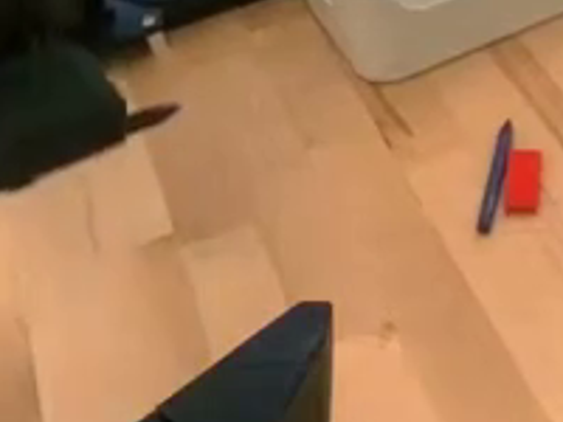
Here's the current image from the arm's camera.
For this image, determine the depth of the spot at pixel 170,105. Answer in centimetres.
62.6 cm
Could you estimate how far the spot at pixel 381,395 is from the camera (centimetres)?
46.2 cm
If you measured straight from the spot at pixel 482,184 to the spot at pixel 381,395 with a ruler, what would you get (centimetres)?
15.0 cm
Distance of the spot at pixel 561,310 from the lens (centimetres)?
47.2 cm
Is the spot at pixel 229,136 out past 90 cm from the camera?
no
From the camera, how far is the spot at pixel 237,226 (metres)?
0.554 m
